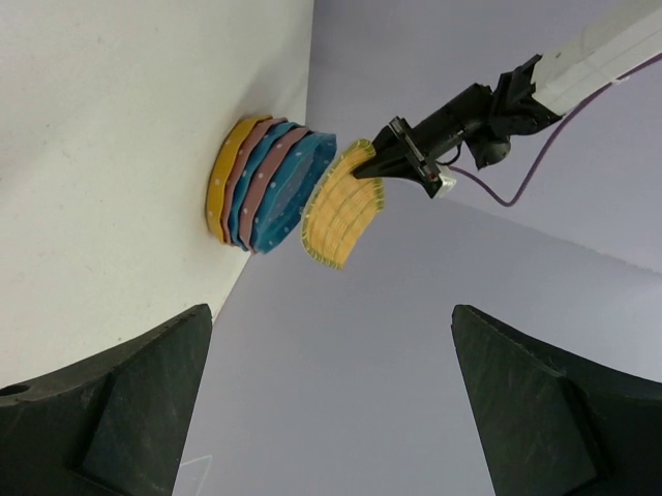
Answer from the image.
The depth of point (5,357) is 28.3 centimeters.
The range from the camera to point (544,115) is 46.9 centimeters.
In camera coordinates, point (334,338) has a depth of 73.7 centimeters.
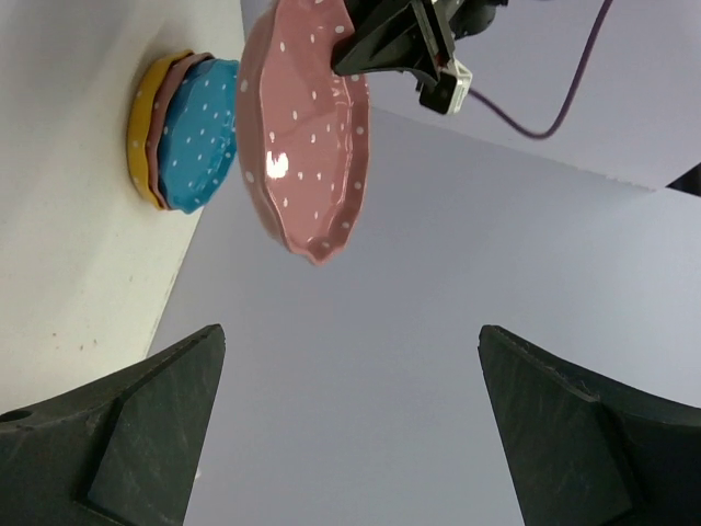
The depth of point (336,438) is 67.3 centimeters.
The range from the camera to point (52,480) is 6.5 centimeters.
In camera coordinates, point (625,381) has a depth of 76.8 centimeters.
